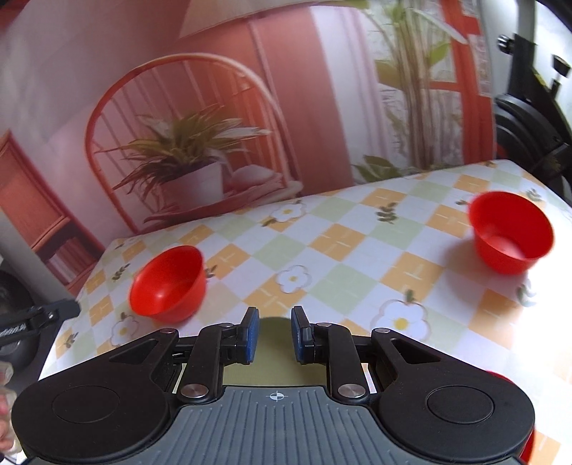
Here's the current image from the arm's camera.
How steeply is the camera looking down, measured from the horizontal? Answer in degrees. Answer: 37°.
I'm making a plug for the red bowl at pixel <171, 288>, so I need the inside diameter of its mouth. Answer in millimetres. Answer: 106 millimetres.
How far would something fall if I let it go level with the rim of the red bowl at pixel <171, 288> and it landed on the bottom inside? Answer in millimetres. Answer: 48 millimetres.
